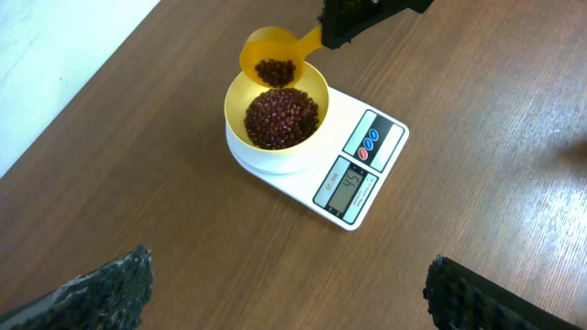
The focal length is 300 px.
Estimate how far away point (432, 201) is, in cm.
35.9
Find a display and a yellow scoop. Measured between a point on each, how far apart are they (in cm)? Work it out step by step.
Display: pixel (339, 202), depth ≈ 35.3 cm
Yellow scoop: pixel (271, 42), depth ≈ 28.0 cm
Difference in the image plane ≈ 17.6 cm
Depth difference = 35.3 − 28.0 = 7.3 cm
Distance = √(difference in the image plane² + depth difference²) = √(17.6² + 7.3²) = 19.1 cm
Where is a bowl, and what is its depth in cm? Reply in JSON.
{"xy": [245, 90], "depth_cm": 35.9}
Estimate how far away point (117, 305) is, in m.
0.08
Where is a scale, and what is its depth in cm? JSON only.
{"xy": [333, 178], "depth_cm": 36.0}
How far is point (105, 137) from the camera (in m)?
0.44
